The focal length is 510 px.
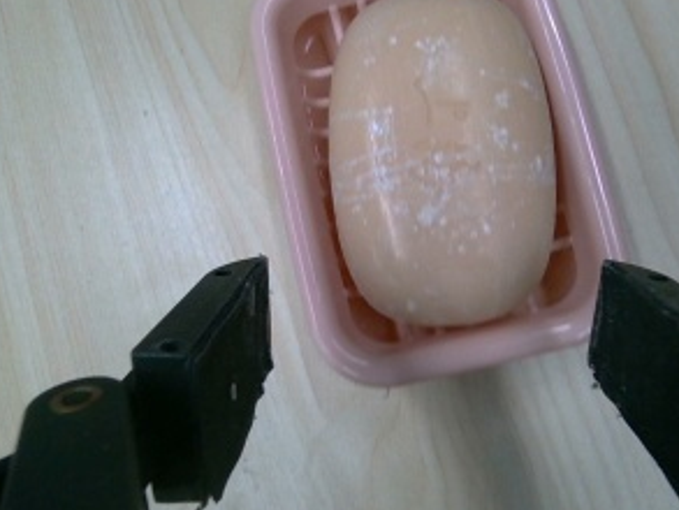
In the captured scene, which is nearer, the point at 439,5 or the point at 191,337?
the point at 191,337

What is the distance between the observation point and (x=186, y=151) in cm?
17.9

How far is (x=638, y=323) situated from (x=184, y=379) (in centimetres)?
6.8

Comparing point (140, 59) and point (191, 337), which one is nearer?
point (191, 337)

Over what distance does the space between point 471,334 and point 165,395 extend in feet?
0.275

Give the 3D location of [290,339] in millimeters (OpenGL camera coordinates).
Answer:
(-15, -28, -167)

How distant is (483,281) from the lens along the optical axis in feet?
0.397

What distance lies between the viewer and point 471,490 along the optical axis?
15.4 cm

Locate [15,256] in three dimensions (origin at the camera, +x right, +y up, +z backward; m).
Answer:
(-0.112, 0.000, -0.184)

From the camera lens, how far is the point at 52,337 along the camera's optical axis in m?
0.179

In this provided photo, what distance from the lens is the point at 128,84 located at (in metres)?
0.185

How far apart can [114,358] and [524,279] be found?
0.442 ft

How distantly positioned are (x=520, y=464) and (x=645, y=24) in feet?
0.494

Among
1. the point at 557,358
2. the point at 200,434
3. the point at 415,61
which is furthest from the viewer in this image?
the point at 557,358

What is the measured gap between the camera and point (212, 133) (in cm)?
17.8

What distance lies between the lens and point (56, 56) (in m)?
0.190

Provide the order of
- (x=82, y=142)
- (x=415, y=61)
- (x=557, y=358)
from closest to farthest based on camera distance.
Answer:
1. (x=415, y=61)
2. (x=557, y=358)
3. (x=82, y=142)

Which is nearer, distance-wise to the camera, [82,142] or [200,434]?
[200,434]

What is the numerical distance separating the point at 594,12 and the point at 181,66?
5.67 inches

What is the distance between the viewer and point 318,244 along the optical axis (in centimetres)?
13.7

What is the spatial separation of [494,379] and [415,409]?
1.05 inches

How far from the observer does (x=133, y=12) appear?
188 millimetres

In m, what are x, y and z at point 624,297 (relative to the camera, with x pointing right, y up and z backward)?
(0.047, -0.007, -0.080)
